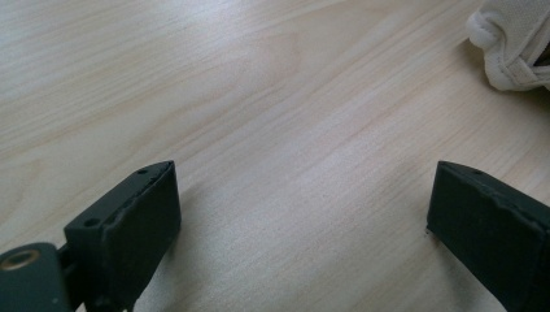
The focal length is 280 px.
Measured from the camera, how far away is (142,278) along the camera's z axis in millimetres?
68

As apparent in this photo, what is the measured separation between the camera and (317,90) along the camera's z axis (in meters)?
0.133

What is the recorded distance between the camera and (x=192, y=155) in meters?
0.118

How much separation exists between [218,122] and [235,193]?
34mm

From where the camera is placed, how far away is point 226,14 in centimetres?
15.9

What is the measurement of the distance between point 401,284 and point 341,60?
0.340 ft

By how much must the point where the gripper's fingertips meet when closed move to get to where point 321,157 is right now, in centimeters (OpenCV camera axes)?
(0.9, -0.7, 0.3)

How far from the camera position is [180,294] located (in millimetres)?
94

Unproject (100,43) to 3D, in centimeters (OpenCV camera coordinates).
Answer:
(-9.3, -6.0, 14.9)

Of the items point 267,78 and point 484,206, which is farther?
point 267,78

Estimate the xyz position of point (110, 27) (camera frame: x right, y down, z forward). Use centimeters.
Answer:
(-9.1, -7.1, 15.4)

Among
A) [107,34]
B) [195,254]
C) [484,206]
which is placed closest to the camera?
[484,206]

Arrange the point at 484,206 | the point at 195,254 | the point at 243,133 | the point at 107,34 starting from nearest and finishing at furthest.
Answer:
the point at 484,206 < the point at 195,254 < the point at 243,133 < the point at 107,34

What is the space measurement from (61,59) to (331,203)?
152mm

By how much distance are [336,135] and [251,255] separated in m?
0.060

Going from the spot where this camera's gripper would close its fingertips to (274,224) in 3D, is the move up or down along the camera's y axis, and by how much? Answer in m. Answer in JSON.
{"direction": "down", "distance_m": 0.018}

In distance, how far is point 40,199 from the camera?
0.109 meters

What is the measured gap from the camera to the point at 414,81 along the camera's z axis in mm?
136

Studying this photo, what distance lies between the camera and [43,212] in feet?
0.351

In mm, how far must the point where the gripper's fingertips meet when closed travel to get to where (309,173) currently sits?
4

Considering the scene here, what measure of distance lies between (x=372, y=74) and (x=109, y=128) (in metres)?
0.125

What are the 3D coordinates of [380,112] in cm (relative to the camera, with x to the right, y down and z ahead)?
(4.8, -2.0, 12.7)

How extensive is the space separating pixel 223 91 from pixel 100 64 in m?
0.067

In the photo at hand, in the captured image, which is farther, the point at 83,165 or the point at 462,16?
the point at 462,16

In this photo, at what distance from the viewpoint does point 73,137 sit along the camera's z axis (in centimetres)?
12.2

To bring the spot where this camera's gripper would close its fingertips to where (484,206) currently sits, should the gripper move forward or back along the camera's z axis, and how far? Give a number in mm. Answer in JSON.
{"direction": "back", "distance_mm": 46}

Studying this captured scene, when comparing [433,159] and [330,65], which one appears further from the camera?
[330,65]
